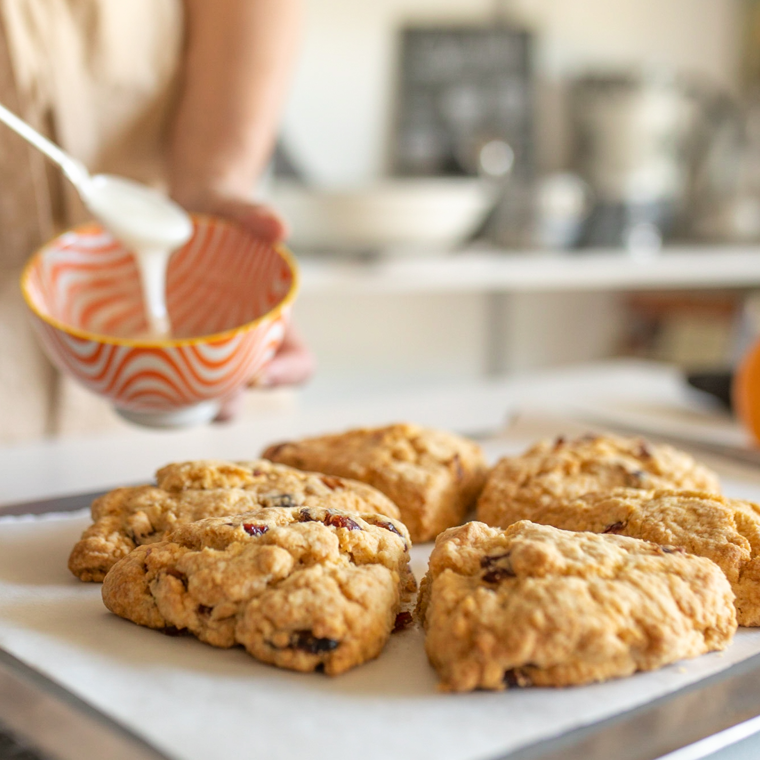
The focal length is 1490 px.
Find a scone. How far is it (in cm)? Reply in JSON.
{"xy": [205, 502], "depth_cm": 55.8}
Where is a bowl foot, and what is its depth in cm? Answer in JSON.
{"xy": [170, 416], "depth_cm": 63.3}
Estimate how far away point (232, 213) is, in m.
0.688
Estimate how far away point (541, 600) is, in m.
0.476
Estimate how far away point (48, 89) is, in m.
0.769
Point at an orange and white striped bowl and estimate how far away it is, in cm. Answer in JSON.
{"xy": [201, 314], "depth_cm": 68.8}
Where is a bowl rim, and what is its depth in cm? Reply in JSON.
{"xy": [158, 342], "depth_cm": 58.6}
